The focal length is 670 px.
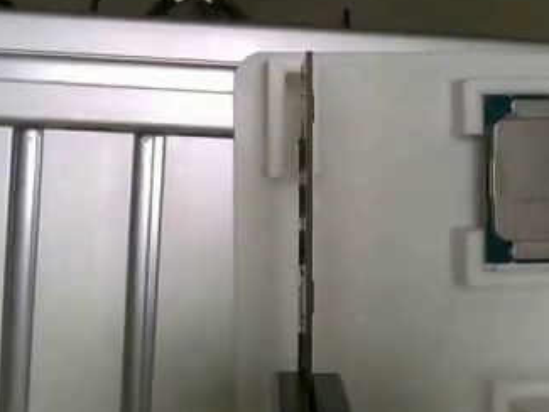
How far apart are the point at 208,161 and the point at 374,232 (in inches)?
2.28

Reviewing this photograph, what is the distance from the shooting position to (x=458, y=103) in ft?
0.683

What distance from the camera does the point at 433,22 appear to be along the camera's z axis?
3.468ft

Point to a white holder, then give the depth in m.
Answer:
(396, 291), 0.215 m

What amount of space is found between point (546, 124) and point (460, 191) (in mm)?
33

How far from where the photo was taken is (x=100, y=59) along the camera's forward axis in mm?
212

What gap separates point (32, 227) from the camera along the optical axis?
0.214 meters

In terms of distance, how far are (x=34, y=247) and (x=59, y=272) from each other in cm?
1.2

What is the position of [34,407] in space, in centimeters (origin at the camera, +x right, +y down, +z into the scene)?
(-7.7, 6.4, 21.7)

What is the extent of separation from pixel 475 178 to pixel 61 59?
13.9 cm

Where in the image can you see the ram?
[306,222]

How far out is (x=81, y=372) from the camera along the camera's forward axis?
8.57 inches

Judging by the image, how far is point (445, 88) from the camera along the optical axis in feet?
0.699

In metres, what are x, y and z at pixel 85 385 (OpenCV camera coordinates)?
(-0.061, 0.058, 0.218)

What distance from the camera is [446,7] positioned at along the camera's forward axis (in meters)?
1.059

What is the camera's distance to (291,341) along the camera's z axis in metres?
0.213
